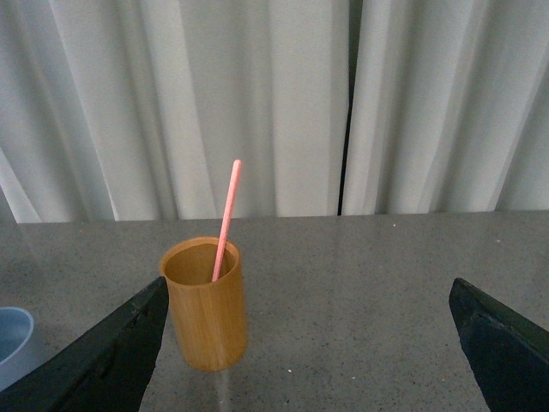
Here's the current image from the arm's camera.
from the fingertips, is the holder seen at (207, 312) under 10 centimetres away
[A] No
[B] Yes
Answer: A
